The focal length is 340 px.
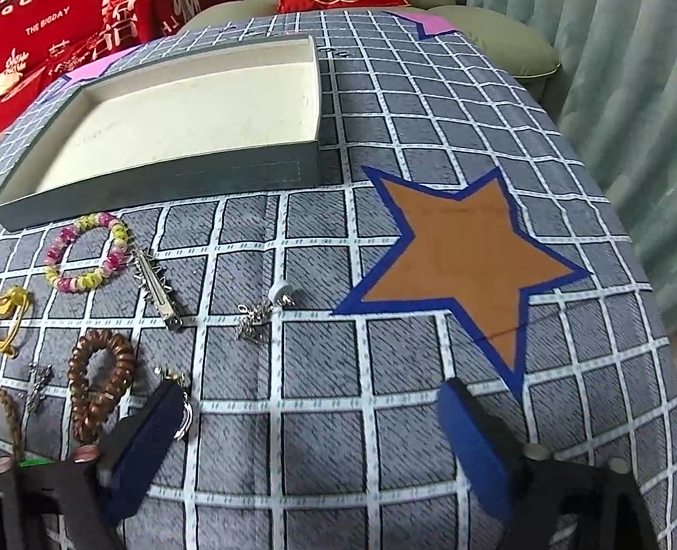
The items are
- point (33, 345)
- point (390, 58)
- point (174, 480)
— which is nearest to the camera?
point (174, 480)

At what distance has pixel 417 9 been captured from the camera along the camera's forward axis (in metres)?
0.794

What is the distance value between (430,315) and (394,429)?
5.8 centimetres

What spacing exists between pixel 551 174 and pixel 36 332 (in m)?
0.396

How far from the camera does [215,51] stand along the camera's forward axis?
28.8 centimetres

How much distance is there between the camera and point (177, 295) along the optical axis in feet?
0.545

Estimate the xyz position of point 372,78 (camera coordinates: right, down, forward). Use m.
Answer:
(0.037, -0.196, 0.295)

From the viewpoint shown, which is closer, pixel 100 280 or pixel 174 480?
pixel 174 480

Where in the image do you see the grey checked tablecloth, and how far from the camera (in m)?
(297,443), 0.129 m

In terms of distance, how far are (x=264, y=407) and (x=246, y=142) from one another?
0.187 metres

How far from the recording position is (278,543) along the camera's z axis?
10.5cm

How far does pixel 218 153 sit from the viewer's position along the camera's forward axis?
17.5 centimetres

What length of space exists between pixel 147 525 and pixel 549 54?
1.065 meters

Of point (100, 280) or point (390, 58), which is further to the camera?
point (390, 58)

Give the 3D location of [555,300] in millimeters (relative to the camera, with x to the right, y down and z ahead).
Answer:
(127, 13, 167)

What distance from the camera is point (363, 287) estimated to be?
17.0cm

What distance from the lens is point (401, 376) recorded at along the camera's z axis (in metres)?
0.147

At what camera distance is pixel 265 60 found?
1.002 ft
